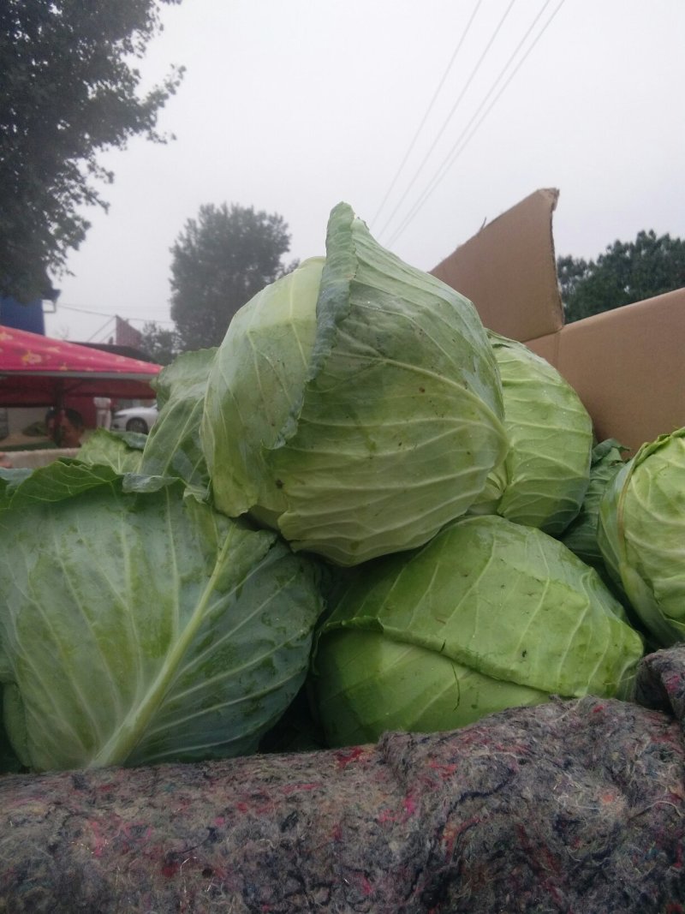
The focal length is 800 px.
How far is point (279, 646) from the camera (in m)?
0.510
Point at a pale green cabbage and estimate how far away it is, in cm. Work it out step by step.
Position in the image: (353, 404)
Edge pixels: (325, 555), (380, 247)
Size in the image = sqrt((380 - 325)^2 + (555 - 247)^2) = 313 px
Physical size: about 20.0 cm
Distance = focal length * physical size / size in the image = 800 * 20.0 / 313 = 51.1 cm
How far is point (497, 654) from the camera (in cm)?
51.2
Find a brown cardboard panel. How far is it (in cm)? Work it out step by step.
Position in the image: (511, 270)
Edge pixels: (504, 336), (522, 200)
Size in the image = sqrt((522 - 504)^2 + (336 - 200)^2) = 137 px
Physical size: about 15.4 cm
Distance = focal length * physical size / size in the image = 800 * 15.4 / 137 = 89.9 cm
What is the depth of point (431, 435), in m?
0.515
